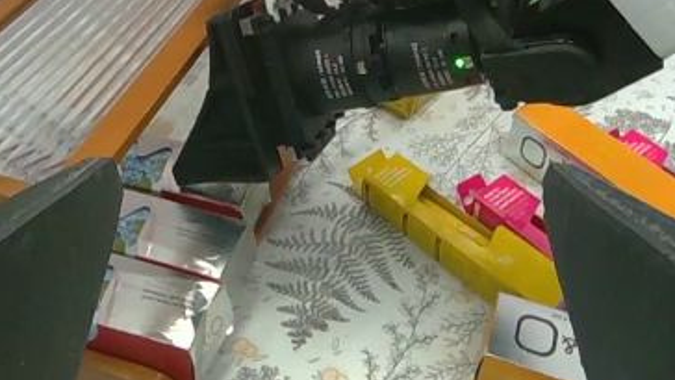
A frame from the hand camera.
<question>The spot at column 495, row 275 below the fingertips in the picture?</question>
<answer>Yes.</answer>
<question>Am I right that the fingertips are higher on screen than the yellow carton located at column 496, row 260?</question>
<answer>Yes.</answer>
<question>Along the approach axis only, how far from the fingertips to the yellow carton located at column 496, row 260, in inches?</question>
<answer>5.3 in.</answer>
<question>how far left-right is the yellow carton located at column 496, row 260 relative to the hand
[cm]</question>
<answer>Something like 10.4 cm right.</answer>
